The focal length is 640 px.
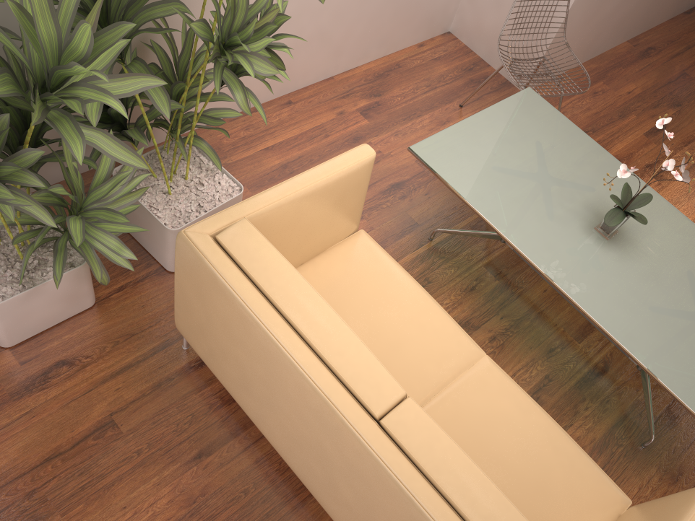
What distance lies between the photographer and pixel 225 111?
2903mm

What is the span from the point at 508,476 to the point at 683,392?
2.65 feet

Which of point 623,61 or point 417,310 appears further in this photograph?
point 623,61

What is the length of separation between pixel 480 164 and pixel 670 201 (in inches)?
70.6

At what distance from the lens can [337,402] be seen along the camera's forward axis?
1.83 meters

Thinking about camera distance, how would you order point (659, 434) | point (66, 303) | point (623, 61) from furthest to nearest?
point (623, 61) → point (659, 434) → point (66, 303)

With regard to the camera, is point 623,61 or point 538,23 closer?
point 538,23

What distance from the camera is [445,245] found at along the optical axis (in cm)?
342

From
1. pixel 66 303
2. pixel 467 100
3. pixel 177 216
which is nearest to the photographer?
pixel 66 303

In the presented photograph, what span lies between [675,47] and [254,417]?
187 inches

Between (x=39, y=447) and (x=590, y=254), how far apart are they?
238 cm

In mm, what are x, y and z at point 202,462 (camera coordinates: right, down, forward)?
(-567, 787, 2420)

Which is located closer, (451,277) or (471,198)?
(471,198)

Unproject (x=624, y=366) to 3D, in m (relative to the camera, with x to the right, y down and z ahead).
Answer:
(1.40, 0.53, 3.19)

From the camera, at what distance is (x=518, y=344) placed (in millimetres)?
3126

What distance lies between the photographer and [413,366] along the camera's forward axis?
2416 millimetres

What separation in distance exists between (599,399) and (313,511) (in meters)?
1.52

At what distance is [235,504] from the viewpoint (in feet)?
7.70

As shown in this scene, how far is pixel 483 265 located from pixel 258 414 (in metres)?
1.61

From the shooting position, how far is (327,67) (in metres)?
3.96

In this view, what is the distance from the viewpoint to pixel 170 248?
9.15 ft

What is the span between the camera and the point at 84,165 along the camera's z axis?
3.13m

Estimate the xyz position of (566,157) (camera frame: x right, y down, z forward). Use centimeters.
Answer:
(106, -49, 317)
